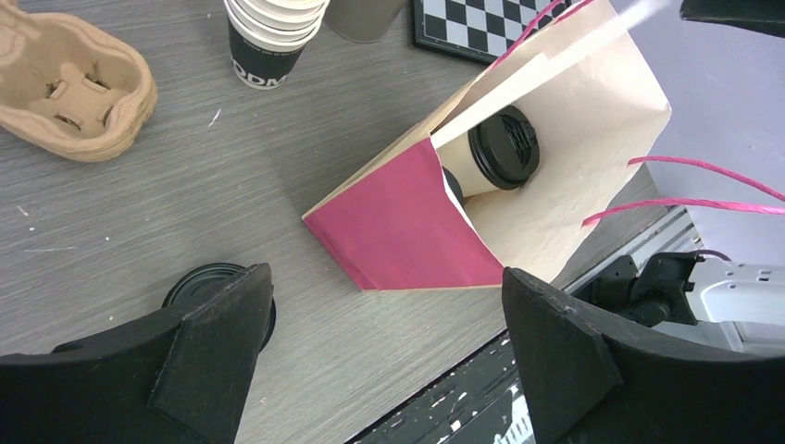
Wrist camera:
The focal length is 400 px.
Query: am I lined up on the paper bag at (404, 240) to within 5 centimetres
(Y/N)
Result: N
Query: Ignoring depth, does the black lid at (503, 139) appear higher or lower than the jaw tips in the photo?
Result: Higher
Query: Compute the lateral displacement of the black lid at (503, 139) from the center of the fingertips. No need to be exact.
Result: Right by 11 centimetres
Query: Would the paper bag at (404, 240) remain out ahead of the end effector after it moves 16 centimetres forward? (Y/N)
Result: N
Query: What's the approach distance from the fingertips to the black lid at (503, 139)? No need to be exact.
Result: Around 23 centimetres
